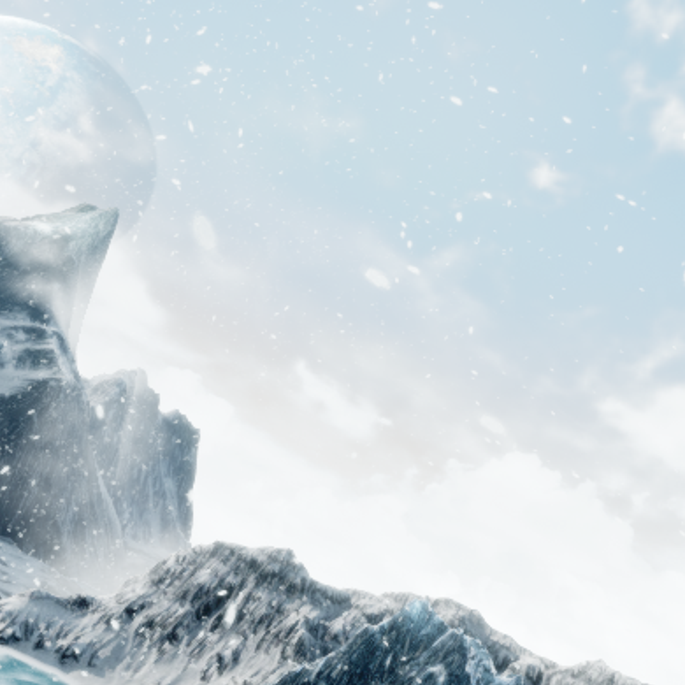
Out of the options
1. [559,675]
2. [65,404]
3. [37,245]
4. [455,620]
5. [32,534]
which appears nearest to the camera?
[559,675]

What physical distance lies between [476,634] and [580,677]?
329 centimetres

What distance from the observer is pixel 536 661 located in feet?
59.6

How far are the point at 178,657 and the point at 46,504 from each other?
23413mm

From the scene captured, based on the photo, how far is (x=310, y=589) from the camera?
20.2 m

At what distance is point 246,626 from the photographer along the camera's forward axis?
18364 mm

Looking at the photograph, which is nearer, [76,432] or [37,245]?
[76,432]

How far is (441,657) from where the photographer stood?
51.5 ft

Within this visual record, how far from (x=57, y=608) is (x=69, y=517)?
22129 mm

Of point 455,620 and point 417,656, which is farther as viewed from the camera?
point 455,620

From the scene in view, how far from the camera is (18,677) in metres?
14.4

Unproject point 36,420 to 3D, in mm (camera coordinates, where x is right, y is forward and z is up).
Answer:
(-20332, 38105, -5004)

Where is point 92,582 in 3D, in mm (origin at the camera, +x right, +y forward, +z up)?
(-15956, 37331, -15100)

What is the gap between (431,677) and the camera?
15.0 m

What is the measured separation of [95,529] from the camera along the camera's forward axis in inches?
1600

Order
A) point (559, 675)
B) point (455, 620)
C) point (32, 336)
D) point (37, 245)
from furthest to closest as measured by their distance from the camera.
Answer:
1. point (37, 245)
2. point (32, 336)
3. point (455, 620)
4. point (559, 675)

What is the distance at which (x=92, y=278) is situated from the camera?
65267mm

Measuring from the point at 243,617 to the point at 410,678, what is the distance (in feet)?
20.0

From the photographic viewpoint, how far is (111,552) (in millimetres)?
44491

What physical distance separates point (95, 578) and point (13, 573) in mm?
13478

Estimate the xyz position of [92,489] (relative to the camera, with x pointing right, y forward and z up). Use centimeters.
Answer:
(-1821, 4211, -1047)

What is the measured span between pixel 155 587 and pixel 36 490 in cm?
2103
